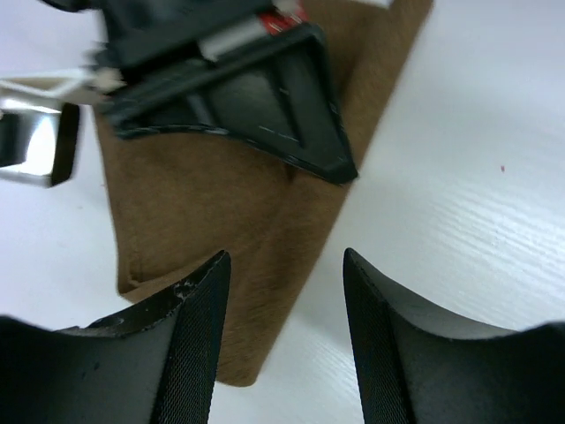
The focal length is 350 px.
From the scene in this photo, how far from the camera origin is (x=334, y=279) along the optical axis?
0.696ft

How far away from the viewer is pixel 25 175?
150 mm

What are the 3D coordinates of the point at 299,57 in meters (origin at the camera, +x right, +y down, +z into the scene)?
(0.006, -0.073, 0.163)

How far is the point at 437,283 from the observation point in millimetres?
193

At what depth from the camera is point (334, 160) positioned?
0.185m

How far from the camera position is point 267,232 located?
0.223m

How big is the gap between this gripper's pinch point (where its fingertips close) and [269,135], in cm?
6.1

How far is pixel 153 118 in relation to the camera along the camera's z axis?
5.85 inches

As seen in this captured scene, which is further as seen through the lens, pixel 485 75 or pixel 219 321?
pixel 485 75

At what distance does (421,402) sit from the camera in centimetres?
6.5

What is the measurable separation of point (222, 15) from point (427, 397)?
14.9 cm

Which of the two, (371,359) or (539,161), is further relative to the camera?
(539,161)

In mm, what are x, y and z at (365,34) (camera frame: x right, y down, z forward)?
(51, -119, 227)

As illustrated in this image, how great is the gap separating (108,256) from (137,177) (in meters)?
0.067

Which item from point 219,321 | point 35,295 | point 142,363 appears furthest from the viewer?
point 35,295

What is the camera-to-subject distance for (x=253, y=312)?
20.7cm

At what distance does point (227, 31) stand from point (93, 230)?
0.213m

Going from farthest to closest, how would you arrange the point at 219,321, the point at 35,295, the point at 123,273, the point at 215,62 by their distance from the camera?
the point at 35,295
the point at 123,273
the point at 215,62
the point at 219,321

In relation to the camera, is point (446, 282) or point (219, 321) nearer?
point (219, 321)

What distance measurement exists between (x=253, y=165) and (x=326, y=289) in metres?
0.096

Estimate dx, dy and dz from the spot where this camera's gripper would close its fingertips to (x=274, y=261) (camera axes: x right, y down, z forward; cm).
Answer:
(-0.6, 1.0, 6.1)

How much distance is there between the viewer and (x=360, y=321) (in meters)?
0.113

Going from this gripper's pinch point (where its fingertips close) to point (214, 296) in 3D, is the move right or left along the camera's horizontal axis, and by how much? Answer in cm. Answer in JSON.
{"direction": "left", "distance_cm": 2.3}

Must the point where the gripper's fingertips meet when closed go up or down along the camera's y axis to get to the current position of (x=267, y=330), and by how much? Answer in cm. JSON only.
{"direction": "down", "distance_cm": 5.2}

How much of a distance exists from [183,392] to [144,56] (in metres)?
0.124

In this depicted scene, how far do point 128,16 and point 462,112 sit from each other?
18.3 centimetres

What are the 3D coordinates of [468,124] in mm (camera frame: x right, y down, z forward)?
(106, -52, 201)
